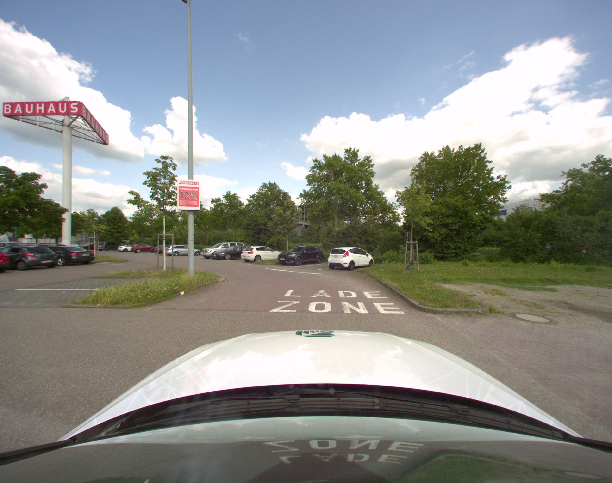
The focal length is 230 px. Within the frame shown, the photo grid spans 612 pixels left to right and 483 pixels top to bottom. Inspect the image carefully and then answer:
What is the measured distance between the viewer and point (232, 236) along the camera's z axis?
1615 inches

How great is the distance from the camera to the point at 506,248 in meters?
17.4

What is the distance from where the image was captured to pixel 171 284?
7.69m

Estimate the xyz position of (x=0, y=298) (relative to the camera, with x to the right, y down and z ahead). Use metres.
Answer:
(-8.90, 1.65, 7.02)

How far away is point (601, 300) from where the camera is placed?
240 inches

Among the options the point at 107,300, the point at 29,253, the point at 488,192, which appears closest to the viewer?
the point at 107,300

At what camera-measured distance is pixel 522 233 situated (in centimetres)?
1604

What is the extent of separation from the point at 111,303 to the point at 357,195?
29298 mm

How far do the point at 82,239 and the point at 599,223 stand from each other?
306ft

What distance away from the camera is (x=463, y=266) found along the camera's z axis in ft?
43.4

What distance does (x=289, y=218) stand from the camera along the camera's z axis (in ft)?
68.5

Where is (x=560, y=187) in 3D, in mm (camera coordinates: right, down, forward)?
(36433, -7639, 32460)

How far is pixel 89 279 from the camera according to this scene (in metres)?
10.8

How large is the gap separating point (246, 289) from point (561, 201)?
46.8 meters

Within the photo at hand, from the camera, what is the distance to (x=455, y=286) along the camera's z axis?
685cm

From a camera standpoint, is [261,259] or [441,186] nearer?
[261,259]

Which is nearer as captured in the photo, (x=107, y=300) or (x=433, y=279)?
(x=107, y=300)

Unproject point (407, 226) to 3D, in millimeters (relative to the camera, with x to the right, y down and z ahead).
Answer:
(9297, -1351, 21148)

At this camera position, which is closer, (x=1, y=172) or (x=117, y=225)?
(x=1, y=172)

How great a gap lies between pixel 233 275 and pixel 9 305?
6.82m

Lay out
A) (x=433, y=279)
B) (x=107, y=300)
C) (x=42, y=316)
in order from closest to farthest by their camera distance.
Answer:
1. (x=42, y=316)
2. (x=107, y=300)
3. (x=433, y=279)

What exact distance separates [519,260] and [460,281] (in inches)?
504

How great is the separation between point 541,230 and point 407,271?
1274 cm
